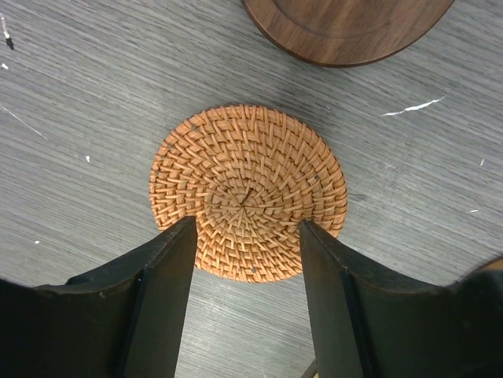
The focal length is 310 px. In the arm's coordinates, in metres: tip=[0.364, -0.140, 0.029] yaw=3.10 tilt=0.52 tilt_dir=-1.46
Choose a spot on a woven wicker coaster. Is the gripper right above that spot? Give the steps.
Woven wicker coaster: pixel (245, 168)
Going straight down, the gripper lands at: (248, 219)
Error right in the image ≈ -0.002 m
Error up in the image ≈ 0.027 m
Image right, in the arm's axes = (cos(yaw), sin(yaw)) = (cos(3.10), sin(3.10)) = (-0.999, 0.042)
Image up, in the arm's axes = (-sin(yaw), cos(yaw)) = (-0.042, -0.999)
Move = error right * image right + error up * image up = -0.002 * (-0.999, 0.042) + 0.027 * (-0.042, -0.999) = (0.001, -0.027) m
New position = tip + move = (0.364, -0.140) + (0.001, -0.027) = (0.365, -0.167) m
Distance to move = sqrt(0.001^2 + (-0.027)^2) = 0.027 m
Lined up (within 0.02 m)? 0.027 >= 0.02, so no
